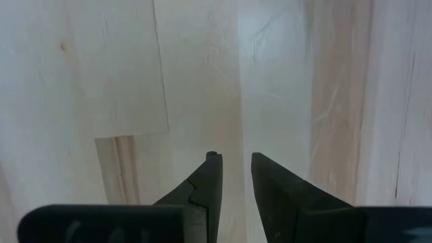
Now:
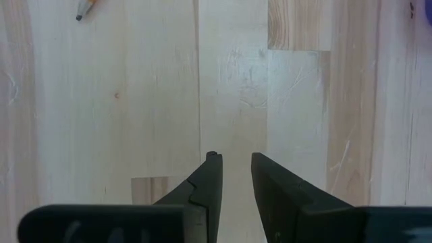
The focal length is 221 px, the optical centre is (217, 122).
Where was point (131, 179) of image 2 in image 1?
[95, 140]
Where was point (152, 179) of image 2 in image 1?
[116, 138]
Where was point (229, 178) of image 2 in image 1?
[201, 134]
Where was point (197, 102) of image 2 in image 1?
[156, 50]
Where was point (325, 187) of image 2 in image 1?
[309, 143]
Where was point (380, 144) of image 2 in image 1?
[374, 90]
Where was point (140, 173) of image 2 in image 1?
[103, 132]
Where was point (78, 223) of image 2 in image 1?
on the gripper
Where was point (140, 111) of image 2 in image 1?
[92, 64]
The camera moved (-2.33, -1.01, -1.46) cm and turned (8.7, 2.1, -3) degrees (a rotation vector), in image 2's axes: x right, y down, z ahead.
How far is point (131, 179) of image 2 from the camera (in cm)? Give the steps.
In image 1: (95, 140)
Lens distortion: small
Without the rotation = (95, 140) rotated by (-8.7, -2.1, 3) degrees = (80, 168)
Disparity in x = 80 - 131 = -51 px
Pixels from centre = 80 - 217 = -137 px
Depth = (focal length * move right - pixels from centre * move ahead) / disparity = (221 * (-2.33) - (-137) * (-1.46)) / (-51) = (-514.93 - 200.02) / (-51) = -714.95 / (-51) = 14.0 cm
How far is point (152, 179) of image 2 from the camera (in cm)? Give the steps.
In image 1: (116, 138)
Lens distortion: small
Without the rotation = (116, 138) rotated by (-8.7, -2.1, 3) degrees = (102, 167)
Disparity in x = 102 - 152 = -50 px
Pixels from centre = 102 - 217 = -115 px
Depth = (focal length * move right - pixels from centre * move ahead) / disparity = (221 * (-2.33) - (-115) * (-1.46)) / (-50) = (-514.93 - 167.9) / (-50) = -682.83 / (-50) = 13.7 cm
